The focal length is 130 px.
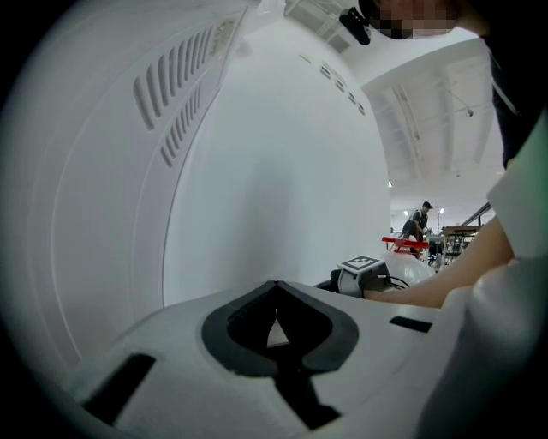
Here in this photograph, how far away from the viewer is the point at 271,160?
0.279 m

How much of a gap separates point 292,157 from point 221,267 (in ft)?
0.989

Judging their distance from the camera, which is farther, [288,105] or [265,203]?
[288,105]

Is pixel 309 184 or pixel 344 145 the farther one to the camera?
pixel 344 145

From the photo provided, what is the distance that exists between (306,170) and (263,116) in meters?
0.180

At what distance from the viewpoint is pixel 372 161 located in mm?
605

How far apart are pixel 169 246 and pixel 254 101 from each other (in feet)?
1.230

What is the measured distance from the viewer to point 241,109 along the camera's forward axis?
0.791ft

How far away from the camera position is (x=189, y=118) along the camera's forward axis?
13.8cm

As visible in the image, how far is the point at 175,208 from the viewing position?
0.597ft

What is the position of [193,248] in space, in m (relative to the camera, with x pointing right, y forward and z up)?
(-0.138, 0.196, -0.048)

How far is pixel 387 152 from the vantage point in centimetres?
290.6

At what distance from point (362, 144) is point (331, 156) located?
358 mm

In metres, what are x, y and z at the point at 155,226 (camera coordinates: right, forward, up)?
(-0.151, 0.129, -0.009)

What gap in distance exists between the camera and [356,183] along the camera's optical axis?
479mm

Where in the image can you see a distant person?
(419, 224)

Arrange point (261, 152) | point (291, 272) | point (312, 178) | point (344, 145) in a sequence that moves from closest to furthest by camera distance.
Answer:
point (261, 152)
point (291, 272)
point (312, 178)
point (344, 145)

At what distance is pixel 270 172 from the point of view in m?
0.278
